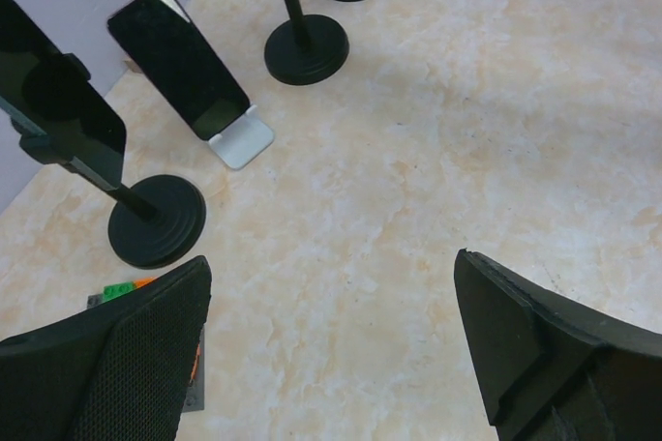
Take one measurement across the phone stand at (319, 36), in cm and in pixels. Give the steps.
Physical size ≈ 10.1 cm
Edge pixels: (276, 28), (348, 42)
Size in pixels = √((348 - 276)² + (42 - 28)²) = 73 px
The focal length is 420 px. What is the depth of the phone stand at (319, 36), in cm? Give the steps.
Distance = focal length × physical size / size in pixels = 420 × 10.1 / 73 = 58.1 cm
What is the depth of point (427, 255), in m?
0.411
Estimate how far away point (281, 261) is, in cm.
43.4
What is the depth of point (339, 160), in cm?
47.5
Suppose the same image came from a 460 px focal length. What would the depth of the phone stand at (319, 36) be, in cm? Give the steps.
Distance = focal length × physical size / size in pixels = 460 × 10.1 / 73 = 63.6 cm
